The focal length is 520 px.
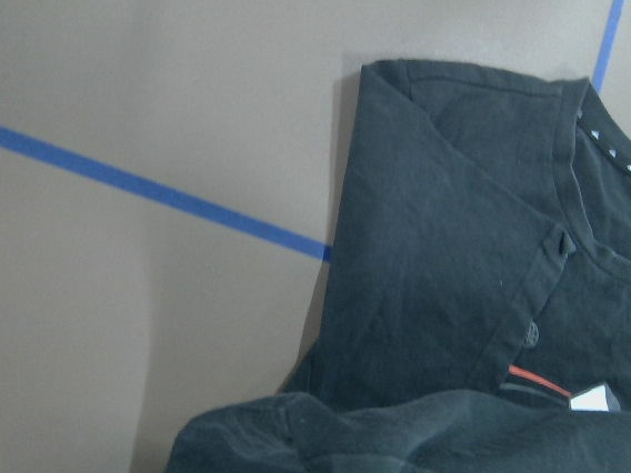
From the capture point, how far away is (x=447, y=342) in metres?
0.332

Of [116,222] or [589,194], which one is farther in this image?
[589,194]

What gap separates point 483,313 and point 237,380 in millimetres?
167

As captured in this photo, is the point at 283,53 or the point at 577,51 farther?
the point at 577,51

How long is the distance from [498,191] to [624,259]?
120mm

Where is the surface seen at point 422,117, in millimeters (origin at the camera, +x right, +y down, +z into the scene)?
(67, -74, 323)

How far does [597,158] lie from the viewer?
1.234 feet

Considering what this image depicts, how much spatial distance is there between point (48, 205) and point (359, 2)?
215 mm

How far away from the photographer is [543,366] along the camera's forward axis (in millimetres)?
357

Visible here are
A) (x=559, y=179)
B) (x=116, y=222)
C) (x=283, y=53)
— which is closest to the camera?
(x=116, y=222)

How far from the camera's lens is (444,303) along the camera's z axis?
332mm

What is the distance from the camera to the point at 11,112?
0.861 ft

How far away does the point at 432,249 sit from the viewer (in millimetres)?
330

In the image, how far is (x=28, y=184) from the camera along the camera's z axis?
0.264 m

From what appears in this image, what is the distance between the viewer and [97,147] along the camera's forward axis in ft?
0.900

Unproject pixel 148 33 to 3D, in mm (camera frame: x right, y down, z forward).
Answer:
(-90, -110, 283)

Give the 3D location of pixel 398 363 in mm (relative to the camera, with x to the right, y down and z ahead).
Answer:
(52, 79, 320)

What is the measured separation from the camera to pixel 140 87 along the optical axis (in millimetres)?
281

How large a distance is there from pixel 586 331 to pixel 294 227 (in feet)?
0.755

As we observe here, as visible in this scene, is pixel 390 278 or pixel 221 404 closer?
pixel 221 404

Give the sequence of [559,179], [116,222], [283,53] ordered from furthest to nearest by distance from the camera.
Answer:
[559,179] > [283,53] > [116,222]

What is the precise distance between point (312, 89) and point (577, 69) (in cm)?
20.2

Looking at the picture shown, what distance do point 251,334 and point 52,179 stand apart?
0.134m
